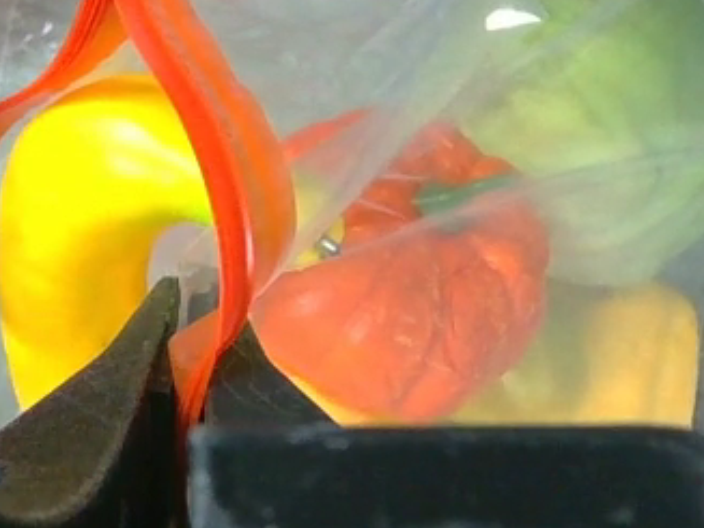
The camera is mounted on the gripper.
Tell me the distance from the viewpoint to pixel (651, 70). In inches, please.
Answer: 12.6 inches
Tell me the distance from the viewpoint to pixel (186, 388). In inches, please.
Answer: 3.9 inches
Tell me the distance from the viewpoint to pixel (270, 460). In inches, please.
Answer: 1.4 inches
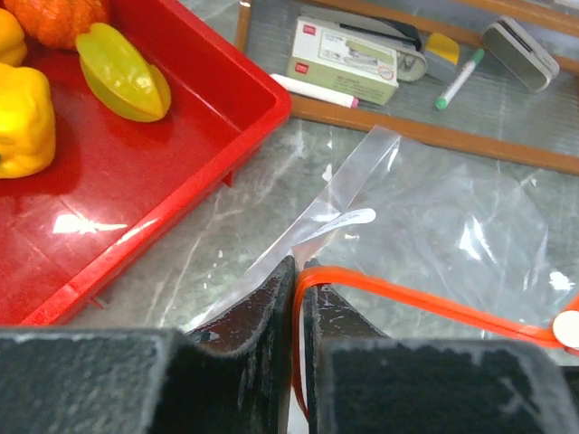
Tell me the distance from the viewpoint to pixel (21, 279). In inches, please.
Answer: 12.1 inches
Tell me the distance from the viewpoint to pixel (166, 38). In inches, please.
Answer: 14.7 inches
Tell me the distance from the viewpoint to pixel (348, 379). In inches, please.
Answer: 1.2 inches
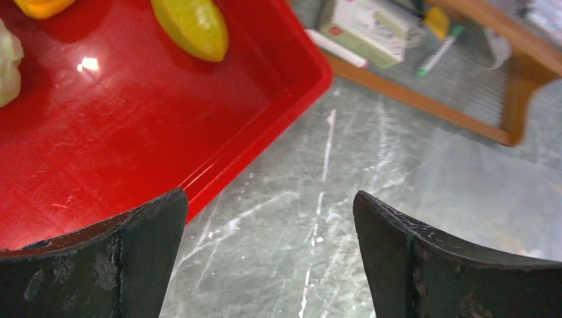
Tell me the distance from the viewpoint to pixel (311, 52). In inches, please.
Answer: 11.3 inches
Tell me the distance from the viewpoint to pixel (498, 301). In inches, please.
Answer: 2.1 inches
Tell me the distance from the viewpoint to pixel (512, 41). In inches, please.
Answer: 11.8 inches
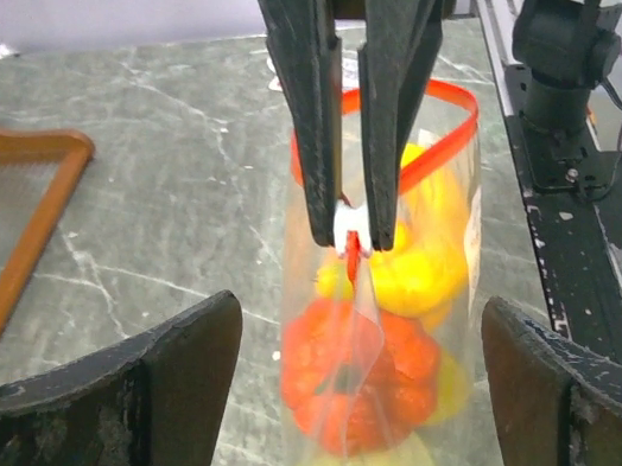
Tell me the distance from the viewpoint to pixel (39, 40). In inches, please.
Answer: 33.0 inches
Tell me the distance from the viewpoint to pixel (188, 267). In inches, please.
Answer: 19.6 inches
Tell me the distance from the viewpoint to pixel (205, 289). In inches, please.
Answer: 18.8 inches
